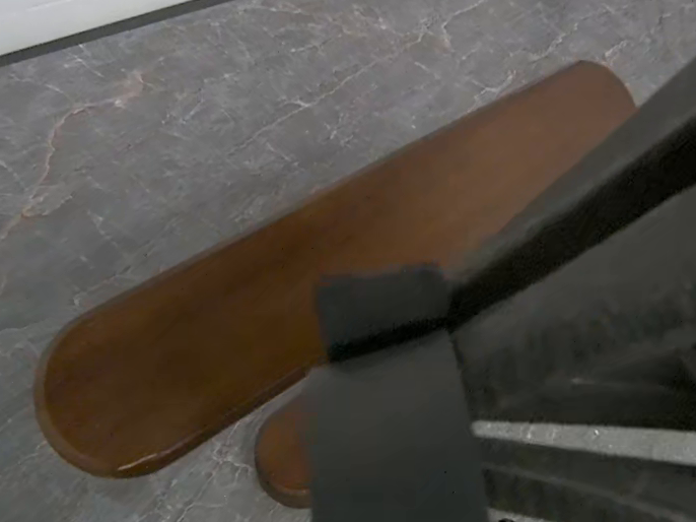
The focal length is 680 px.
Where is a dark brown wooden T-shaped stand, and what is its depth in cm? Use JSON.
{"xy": [194, 346], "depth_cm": 19.6}
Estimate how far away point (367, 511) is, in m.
0.08
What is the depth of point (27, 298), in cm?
36.1
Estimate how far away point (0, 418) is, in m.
0.33
